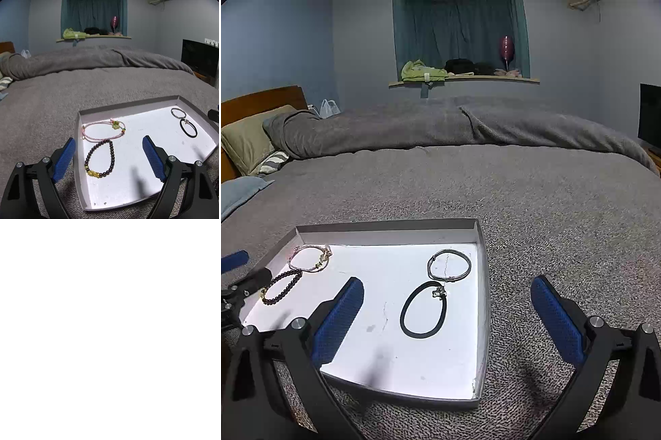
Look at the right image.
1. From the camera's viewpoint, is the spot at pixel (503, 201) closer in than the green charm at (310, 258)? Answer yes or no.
No.
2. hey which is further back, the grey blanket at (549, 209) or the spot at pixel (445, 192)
Looking at the grey blanket at (549, 209) and the spot at pixel (445, 192), the one further back is the spot at pixel (445, 192).
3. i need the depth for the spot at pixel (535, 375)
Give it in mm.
The depth of the spot at pixel (535, 375) is 107 mm.
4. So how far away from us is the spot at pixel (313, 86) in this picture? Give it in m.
The estimated depth of the spot at pixel (313, 86) from the camera is 1.457 m.
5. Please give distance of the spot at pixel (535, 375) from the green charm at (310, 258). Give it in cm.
The straight-line distance between the spot at pixel (535, 375) and the green charm at (310, 258) is 31.0 cm.
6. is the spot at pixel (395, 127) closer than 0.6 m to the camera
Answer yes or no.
No.
